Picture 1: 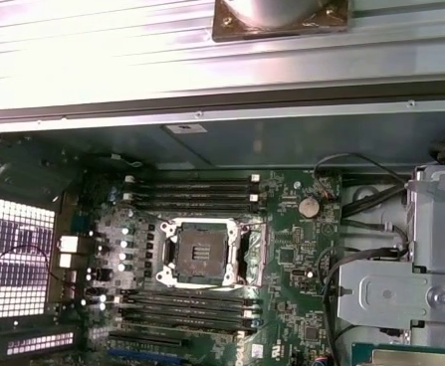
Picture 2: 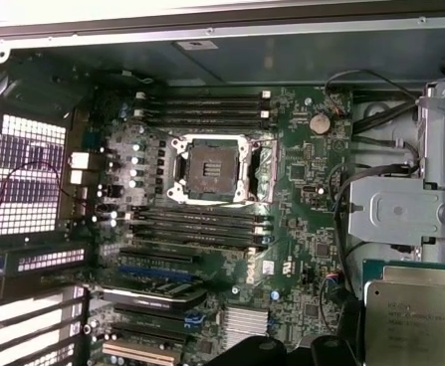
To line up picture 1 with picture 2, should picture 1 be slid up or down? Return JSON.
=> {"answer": "up"}
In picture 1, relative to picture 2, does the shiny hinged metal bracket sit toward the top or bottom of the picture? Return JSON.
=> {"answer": "bottom"}
